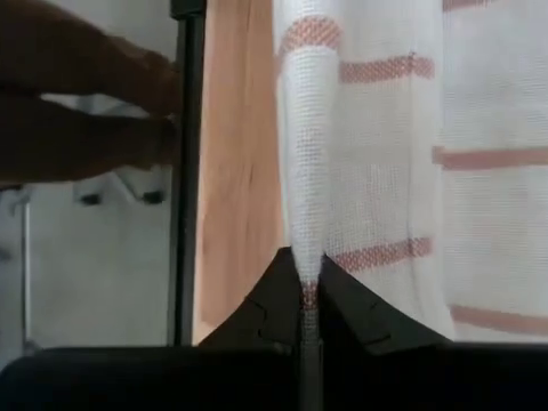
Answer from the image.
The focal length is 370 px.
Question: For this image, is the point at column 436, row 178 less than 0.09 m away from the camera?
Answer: No

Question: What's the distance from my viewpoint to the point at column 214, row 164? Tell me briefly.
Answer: 0.194 m from the camera.

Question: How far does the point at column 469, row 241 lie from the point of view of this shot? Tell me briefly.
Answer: I'd estimate 0.143 m.

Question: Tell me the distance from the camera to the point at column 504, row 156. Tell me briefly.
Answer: That's 0.137 m.

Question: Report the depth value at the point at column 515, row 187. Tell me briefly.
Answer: Somewhere near 0.137 m.

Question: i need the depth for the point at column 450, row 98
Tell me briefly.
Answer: 0.142 m, roughly.

